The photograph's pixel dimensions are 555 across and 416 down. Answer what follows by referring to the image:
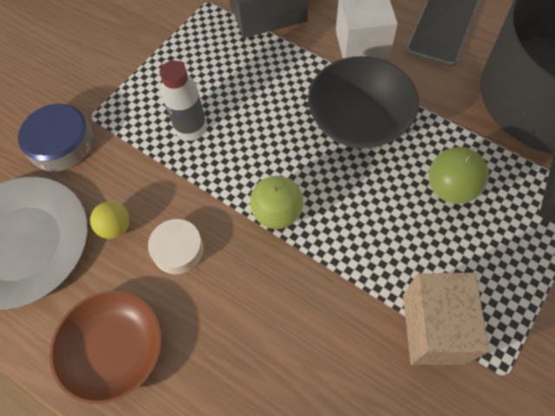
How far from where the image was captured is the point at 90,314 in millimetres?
552

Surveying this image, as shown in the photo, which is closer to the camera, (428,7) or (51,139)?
(51,139)

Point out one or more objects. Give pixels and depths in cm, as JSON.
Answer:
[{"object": "bottle", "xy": [182, 100], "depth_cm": 58.7}, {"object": "bowl", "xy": [363, 101], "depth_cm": 66.9}, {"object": "ball", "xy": [109, 219], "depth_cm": 56.8}]

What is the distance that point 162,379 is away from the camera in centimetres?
53.0

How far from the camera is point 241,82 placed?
69.5 centimetres

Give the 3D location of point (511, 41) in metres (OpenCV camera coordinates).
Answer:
(0.263, -0.188, 0.575)

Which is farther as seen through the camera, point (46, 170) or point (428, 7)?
point (428, 7)

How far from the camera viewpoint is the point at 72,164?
25.09 inches

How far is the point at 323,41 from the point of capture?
724 millimetres

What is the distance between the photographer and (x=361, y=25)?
650 millimetres

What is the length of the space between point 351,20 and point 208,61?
0.667ft

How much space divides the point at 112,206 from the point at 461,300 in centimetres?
38.2

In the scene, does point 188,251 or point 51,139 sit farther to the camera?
point 51,139

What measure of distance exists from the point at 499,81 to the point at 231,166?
0.342 m

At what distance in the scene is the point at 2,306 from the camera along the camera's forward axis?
55.4cm

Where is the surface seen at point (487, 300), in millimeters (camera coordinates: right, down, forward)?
(228, 100, 553)

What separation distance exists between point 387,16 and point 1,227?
54.3cm

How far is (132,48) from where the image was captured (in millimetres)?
731
